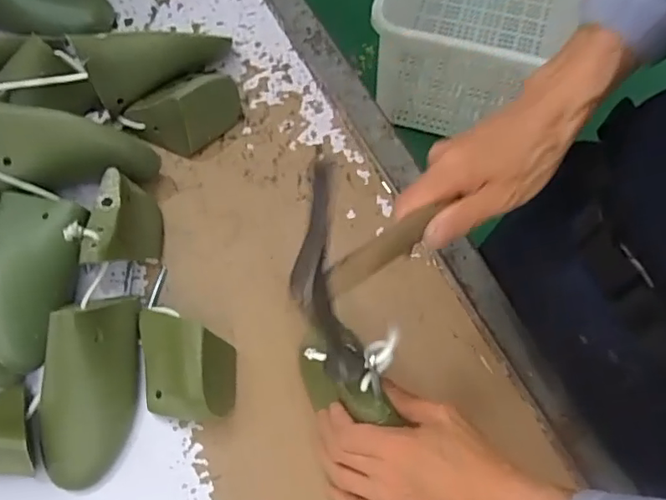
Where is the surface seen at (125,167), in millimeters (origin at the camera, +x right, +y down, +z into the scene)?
(-206, -80, 543)

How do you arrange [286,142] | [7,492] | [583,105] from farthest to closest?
[286,142] → [7,492] → [583,105]

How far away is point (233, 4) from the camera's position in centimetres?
68.1

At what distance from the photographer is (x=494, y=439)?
1.624 ft

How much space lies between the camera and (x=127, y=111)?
58.1 cm

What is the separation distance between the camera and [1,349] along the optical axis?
0.435 meters

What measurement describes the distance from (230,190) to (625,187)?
0.351 m

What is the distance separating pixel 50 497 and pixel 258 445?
0.185 meters

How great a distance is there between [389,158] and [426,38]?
0.723 m

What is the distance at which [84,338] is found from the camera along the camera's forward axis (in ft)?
1.440

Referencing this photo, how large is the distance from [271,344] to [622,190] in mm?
306

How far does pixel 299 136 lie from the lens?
23.85 inches

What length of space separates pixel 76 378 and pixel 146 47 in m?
0.333

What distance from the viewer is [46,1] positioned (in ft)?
2.055

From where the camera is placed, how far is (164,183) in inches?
22.81

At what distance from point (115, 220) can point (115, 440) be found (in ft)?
0.635

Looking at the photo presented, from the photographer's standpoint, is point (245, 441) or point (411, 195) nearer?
point (411, 195)

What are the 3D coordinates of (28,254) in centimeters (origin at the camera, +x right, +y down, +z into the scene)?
(-26.8, 0.4, 46.5)

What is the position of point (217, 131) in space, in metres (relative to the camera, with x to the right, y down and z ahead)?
(-0.124, -0.122, 0.596)

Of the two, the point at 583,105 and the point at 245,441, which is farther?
the point at 245,441

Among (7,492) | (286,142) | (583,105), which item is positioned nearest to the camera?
(583,105)

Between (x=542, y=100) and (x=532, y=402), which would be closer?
(x=542, y=100)

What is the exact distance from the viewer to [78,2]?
2.116ft
